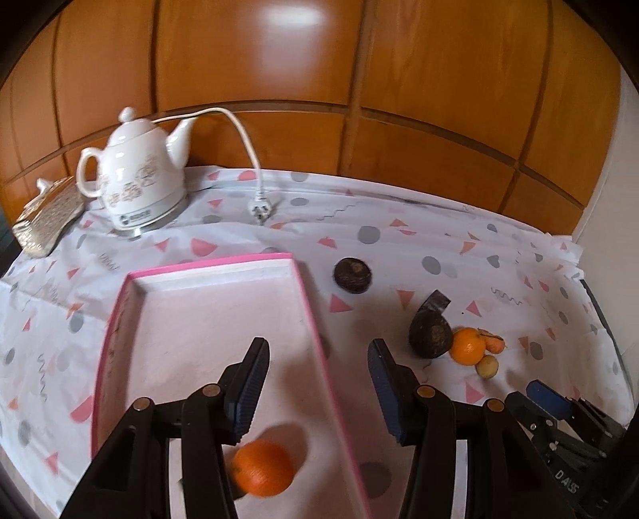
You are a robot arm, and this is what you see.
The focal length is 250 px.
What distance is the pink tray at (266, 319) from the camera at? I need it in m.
0.223m
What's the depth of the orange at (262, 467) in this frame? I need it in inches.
4.2in
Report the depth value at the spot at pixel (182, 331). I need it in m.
0.202m
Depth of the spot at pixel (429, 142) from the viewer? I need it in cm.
37.2cm
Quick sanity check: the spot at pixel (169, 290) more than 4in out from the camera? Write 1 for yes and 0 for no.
1
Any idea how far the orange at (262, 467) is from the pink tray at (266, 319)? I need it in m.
0.137m
